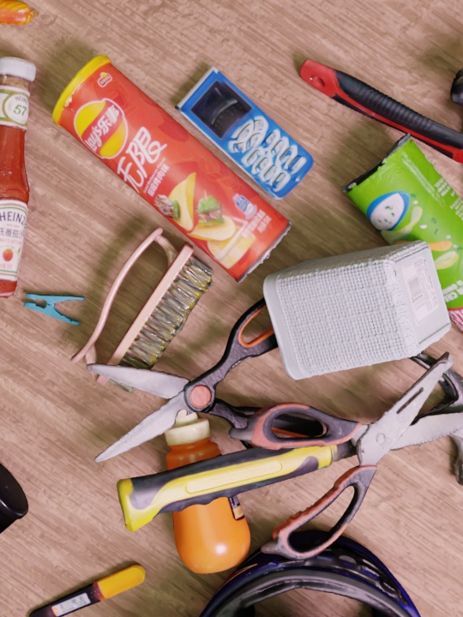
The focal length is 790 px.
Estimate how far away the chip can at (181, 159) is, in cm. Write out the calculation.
Edges: (70, 80), (267, 258)
Real size across the line of sight ≈ 22.5 cm
Apparent size = √((267 - 70)² + (258 - 80)²) = 266 px
Distance from the camera = focal length · real size / apparent size = 790 · 22.5 / 266 = 66.8 cm
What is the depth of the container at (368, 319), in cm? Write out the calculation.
Edges: (272, 329), (443, 294)
Real size across the line of sight ≈ 14.0 cm
Apparent size = √((443 - 272)² + (329 - 294)²) = 175 px
Distance from the camera = focal length · real size / apparent size = 790 · 14.0 / 175 = 63.2 cm
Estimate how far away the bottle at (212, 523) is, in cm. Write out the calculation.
Edges: (179, 412), (231, 569)
Real size across the line of sight ≈ 14.7 cm
Apparent size = √((231 - 179)² + (569 - 412)²) = 165 px
Distance from the camera = focal length · real size / apparent size = 790 · 14.7 / 165 = 70.4 cm
